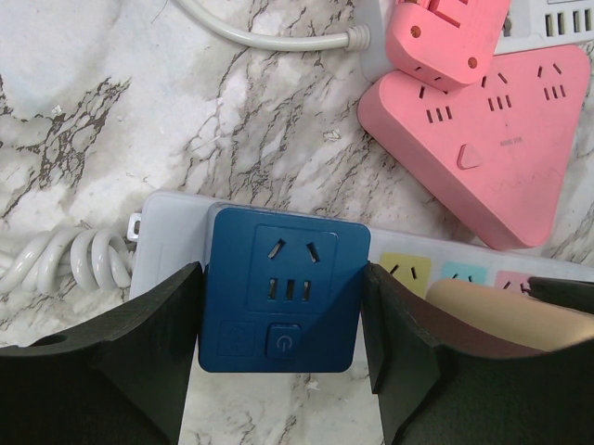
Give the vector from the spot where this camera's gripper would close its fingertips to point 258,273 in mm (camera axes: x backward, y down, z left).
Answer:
(21, -2, 8)

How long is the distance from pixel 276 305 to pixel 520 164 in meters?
0.17

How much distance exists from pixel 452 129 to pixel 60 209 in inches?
8.46

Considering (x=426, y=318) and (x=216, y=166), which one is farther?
(x=216, y=166)

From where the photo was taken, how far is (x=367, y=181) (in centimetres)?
23.1

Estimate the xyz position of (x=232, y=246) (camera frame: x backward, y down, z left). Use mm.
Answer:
(-125, 7, 23)

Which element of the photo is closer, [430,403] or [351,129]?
[430,403]

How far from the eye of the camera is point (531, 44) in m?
0.22

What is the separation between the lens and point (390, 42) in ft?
0.60

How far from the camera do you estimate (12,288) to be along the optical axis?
185 millimetres

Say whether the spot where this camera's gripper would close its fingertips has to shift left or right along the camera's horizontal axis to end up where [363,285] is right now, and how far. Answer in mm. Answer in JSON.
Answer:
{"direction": "right", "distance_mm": 30}

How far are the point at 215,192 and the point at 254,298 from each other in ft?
0.32

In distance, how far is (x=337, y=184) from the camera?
0.743 feet

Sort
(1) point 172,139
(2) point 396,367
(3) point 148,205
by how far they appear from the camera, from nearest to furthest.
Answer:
(2) point 396,367, (3) point 148,205, (1) point 172,139

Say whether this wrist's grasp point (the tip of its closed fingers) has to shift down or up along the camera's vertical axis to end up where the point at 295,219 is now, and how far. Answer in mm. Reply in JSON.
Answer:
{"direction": "up", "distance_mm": 22}

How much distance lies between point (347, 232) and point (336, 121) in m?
0.11

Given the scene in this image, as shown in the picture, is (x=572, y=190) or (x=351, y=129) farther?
(x=572, y=190)

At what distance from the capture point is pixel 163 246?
17.8 centimetres

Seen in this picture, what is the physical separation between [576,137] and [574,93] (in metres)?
0.07

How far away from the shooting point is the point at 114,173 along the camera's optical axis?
0.631 feet

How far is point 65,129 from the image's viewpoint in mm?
184

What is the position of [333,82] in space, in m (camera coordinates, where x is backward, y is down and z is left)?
(-0.218, -0.087, -0.020)

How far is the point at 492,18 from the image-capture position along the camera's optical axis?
0.617ft

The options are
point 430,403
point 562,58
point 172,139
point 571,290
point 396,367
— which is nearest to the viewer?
point 430,403

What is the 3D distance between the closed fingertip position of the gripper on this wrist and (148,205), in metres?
0.08

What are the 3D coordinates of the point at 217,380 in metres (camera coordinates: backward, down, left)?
(-0.220, 0.094, 0.050)
